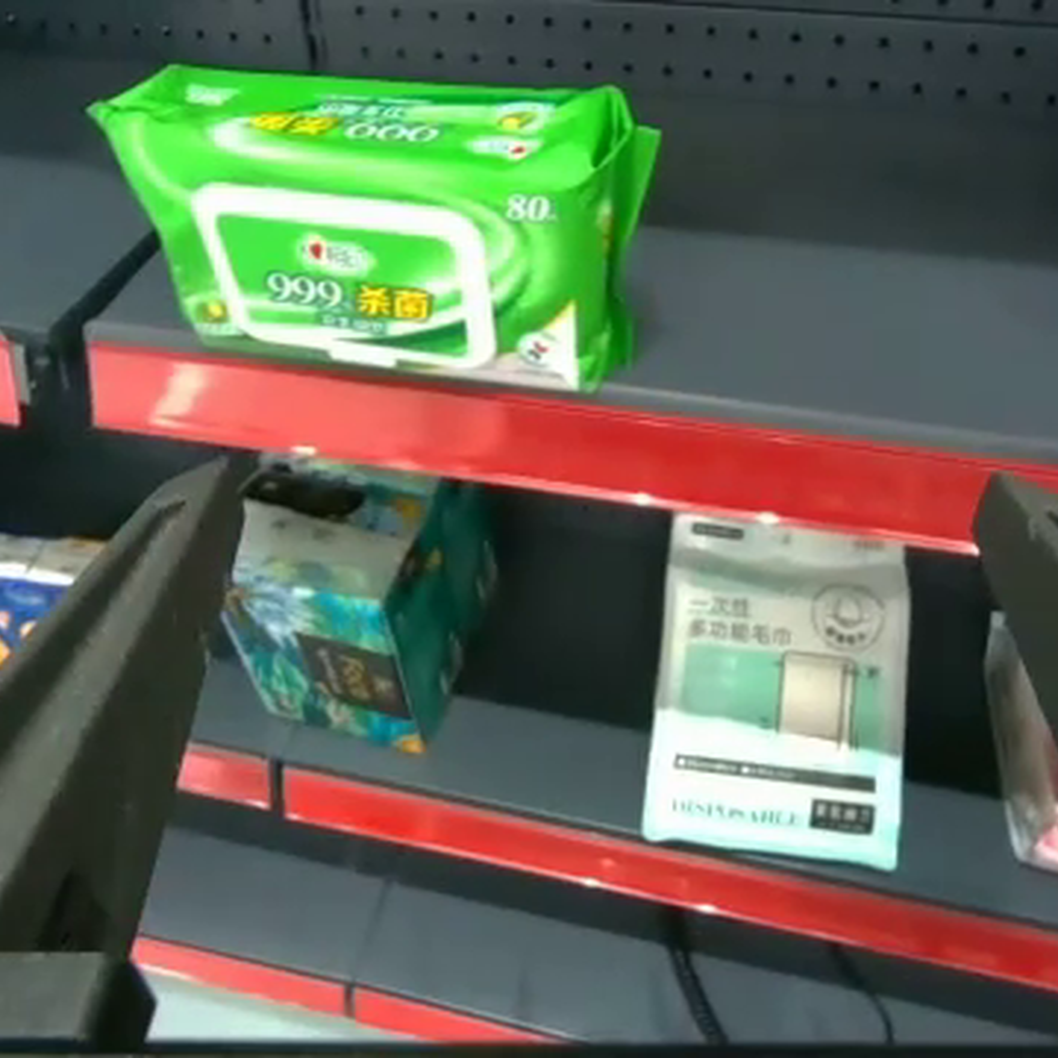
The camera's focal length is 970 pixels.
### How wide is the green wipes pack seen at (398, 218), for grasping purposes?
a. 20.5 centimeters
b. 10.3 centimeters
b

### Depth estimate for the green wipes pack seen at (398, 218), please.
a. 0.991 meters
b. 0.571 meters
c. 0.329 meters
c

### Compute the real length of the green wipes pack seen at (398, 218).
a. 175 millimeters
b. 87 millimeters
a

